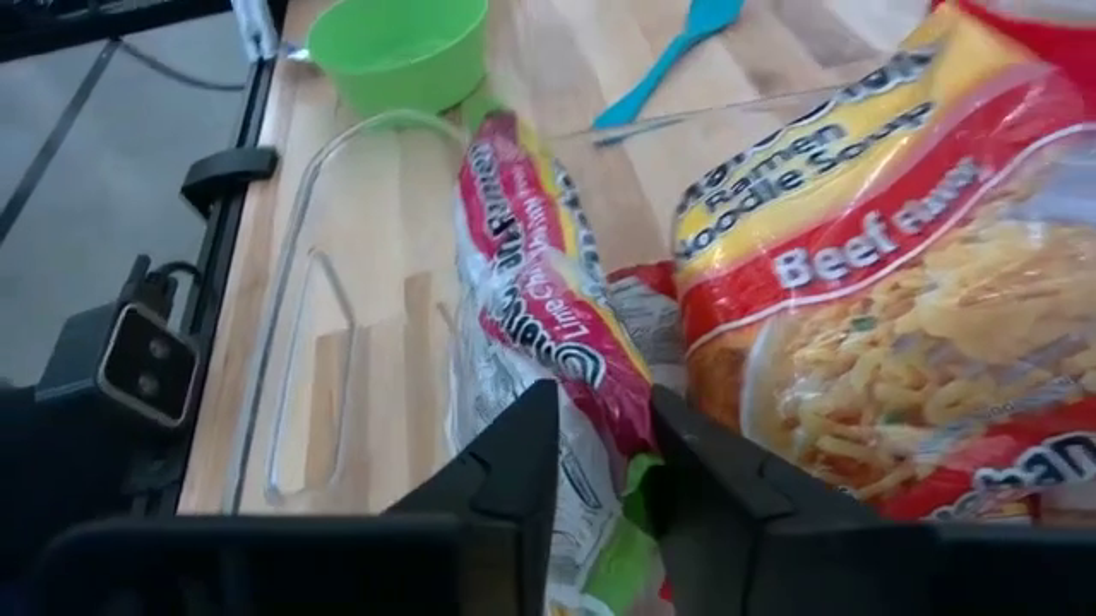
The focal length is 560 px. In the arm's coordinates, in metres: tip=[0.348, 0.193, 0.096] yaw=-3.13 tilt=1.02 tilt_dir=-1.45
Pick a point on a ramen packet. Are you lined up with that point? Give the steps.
Ramen packet: at (884, 238)
Where the gripper would land if it went straight down: (602, 405)
Gap right in the picture ≈ 0.060 m
Gap up in the picture ≈ 0.031 m
Picture right, in the arm's axes = (cos(yaw), sin(yaw)) = (cos(-3.13), sin(-3.13)) = (-1.000, -0.012)
Picture up, in the arm's axes = (-sin(yaw), cos(yaw)) = (0.012, -1.000)
Move = gap right * picture right + gap up * picture up = 0.060 * (-1.000, -0.012) + 0.031 * (0.012, -1.000) = (-0.060, -0.032) m
New position = tip + move = (0.348, 0.193) + (-0.060, -0.032) = (0.288, 0.161) m
Length of the move = sqrt((-0.060)^2 + (-0.032)^2) = 0.068 m
Lined up (within 0.02 m)? 0.068 >= 0.02, so no
